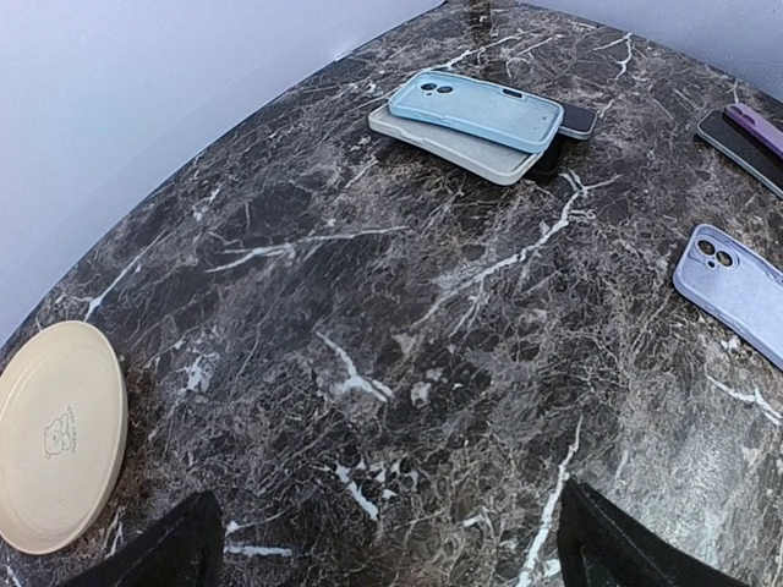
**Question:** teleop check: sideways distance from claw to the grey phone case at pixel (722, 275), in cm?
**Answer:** right: 25.2 centimetres

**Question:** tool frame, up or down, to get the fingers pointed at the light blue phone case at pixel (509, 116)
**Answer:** up

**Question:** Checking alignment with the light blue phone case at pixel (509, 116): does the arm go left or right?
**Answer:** right

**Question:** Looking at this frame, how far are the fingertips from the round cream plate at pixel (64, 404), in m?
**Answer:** about 0.331 metres

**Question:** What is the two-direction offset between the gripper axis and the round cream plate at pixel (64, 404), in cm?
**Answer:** left: 27.2 centimetres / down: 11.0 centimetres

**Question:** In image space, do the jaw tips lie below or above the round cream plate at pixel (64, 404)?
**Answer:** below

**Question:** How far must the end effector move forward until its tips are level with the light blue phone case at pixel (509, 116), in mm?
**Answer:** about 301 millimetres

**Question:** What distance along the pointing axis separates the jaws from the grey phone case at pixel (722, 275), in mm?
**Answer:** about 167 millimetres

